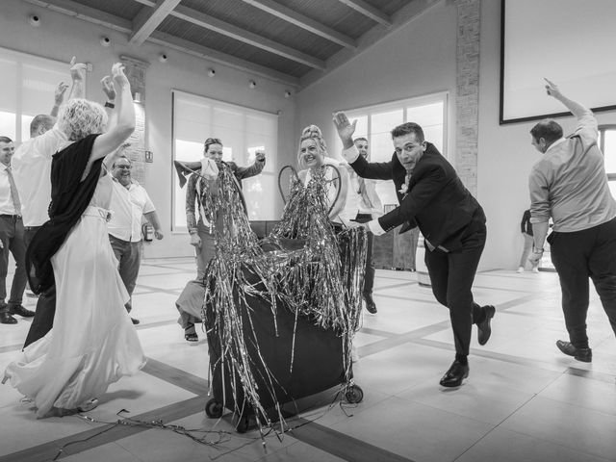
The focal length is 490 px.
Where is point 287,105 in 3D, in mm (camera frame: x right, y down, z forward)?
(-588, -3570, 13945)

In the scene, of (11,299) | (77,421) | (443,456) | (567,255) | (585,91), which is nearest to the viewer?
(443,456)

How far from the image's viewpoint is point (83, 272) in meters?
2.12

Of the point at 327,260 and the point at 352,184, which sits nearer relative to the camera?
the point at 327,260

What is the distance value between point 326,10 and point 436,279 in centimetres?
982

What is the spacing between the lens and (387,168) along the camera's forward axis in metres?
2.82

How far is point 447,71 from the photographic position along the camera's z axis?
417 inches

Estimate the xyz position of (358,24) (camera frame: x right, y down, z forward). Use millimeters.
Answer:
(1212, -4951, 11766)

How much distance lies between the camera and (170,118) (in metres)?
11.3

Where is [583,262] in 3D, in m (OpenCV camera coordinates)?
(1.58, 0.18, 2.80)

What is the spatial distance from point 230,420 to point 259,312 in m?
0.51

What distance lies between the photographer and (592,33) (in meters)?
8.58

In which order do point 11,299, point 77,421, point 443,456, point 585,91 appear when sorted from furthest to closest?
point 585,91
point 11,299
point 77,421
point 443,456

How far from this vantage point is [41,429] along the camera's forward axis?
195 cm

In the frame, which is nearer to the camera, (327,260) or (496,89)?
(327,260)

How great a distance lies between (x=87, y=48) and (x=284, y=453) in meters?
10.3

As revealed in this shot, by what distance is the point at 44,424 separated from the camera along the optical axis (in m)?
2.00

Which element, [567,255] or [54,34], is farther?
[54,34]

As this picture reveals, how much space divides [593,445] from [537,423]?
241 mm

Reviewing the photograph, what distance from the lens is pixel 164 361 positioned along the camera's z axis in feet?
9.72

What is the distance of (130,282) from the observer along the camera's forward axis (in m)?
3.99

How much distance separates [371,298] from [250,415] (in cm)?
267

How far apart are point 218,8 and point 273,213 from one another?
5424mm
